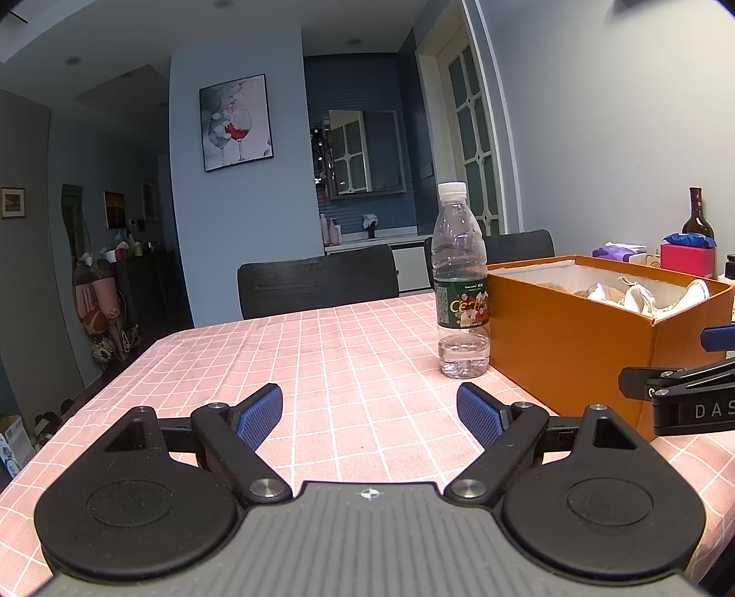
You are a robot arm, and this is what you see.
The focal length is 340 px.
Relative to the camera, pixel (492, 42) sits at a depth of 115.8 cm.
For pixel (551, 159) versus pixel (639, 214), closer to the camera is pixel (639, 214).
Seen from the camera, pixel (99, 352) lies at a depth of 215.5 cm.
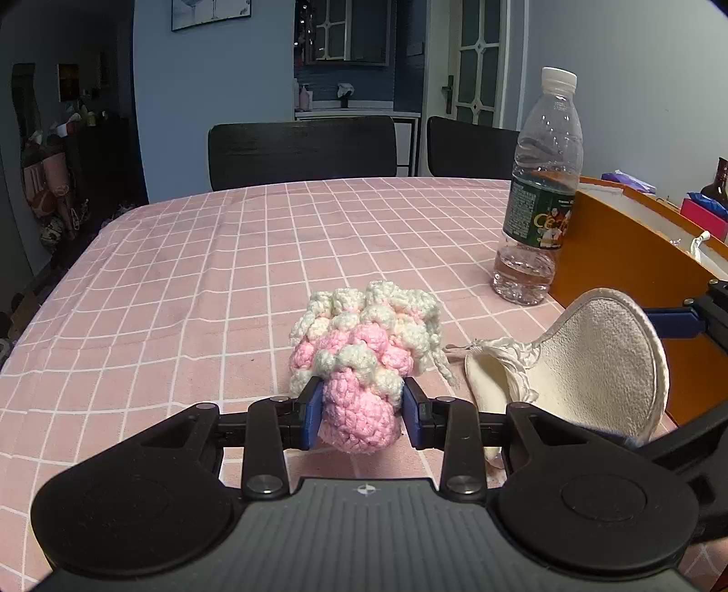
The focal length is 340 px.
Relative to the camera, pixel (356, 89) sits at a depth of 216.3 cm.
For pixel (219, 191) versus pixel (320, 18), closer to the camera is pixel (219, 191).
Seen from the camera, pixel (649, 240) lies at a depth of 20.2 cm.
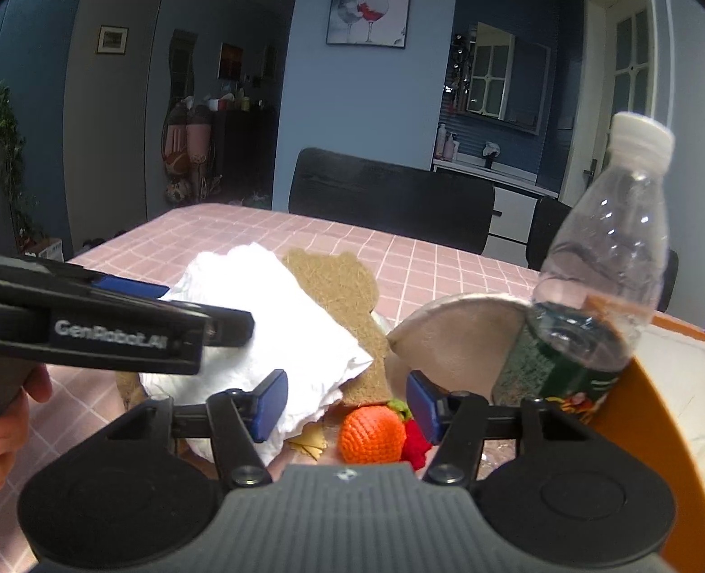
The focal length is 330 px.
Relative to the camera, pixel (130, 171) sits at a depth of 206.8 cm.
For pixel (105, 328) versus pixel (178, 133), closer to the camera is pixel (105, 328).
Seen from the camera, pixel (197, 168) lies at a depth of 255.9 cm.
